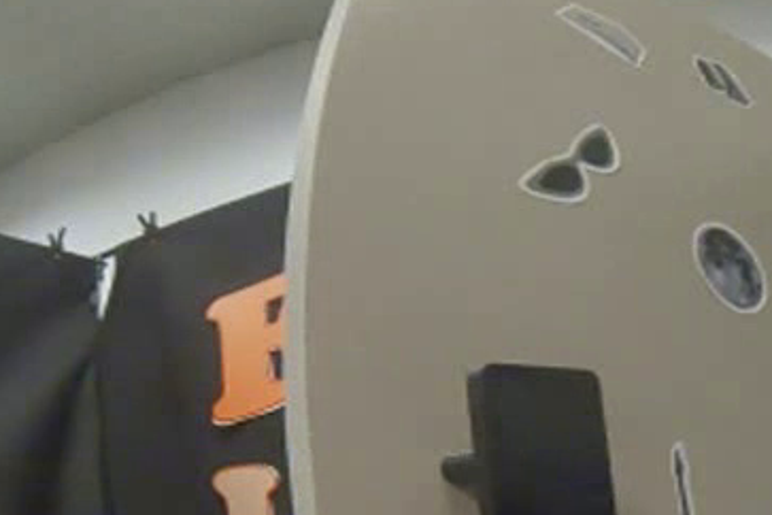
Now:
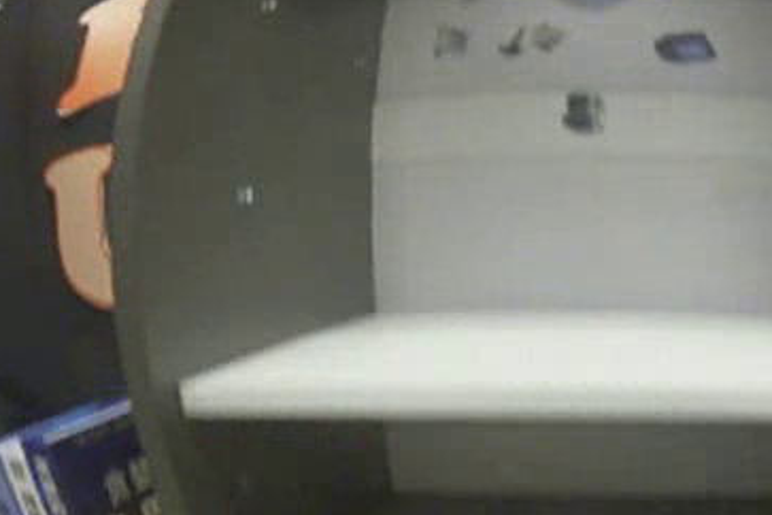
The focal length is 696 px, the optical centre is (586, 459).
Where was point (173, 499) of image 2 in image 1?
out of view
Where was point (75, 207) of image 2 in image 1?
out of view
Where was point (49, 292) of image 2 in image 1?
out of view
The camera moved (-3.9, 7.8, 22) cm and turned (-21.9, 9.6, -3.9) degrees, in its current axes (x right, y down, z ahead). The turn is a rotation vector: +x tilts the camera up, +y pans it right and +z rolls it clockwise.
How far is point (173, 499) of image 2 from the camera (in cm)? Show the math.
Match in image 1: out of view, so can't triangulate
Estimated depth ≈ 32.0 cm
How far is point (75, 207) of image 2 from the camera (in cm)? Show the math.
Match in image 1: out of view, so can't triangulate
Estimated depth ≈ 71.3 cm
